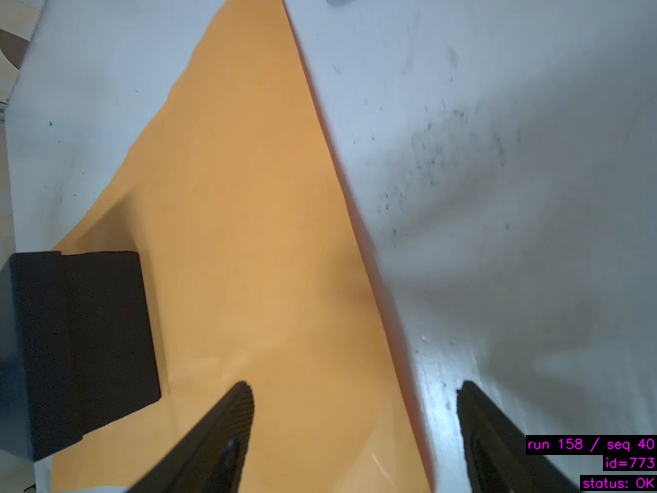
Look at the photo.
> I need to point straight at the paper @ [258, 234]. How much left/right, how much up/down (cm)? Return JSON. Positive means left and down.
{"left_cm": 5.6, "down_cm": -1.6}
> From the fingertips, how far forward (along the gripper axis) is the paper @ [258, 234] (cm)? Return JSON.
{"result_cm": 8.9}
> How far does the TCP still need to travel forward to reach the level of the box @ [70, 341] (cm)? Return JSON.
{"result_cm": 8.3}
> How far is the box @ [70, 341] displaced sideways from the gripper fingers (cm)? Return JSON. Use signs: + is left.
{"left_cm": 19.8}
